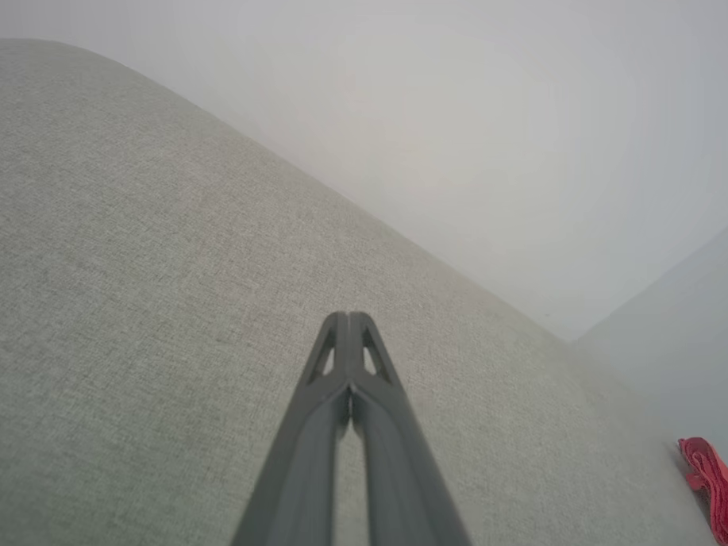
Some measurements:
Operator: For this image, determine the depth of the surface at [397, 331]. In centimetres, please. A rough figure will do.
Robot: I'd estimate 30 cm.
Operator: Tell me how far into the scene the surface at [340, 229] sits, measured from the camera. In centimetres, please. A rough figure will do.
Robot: 38 cm from the camera.
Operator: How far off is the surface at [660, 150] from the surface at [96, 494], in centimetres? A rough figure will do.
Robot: roughly 79 cm
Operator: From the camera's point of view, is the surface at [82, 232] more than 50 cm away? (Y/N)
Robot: N
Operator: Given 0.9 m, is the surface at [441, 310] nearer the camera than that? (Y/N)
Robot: Y
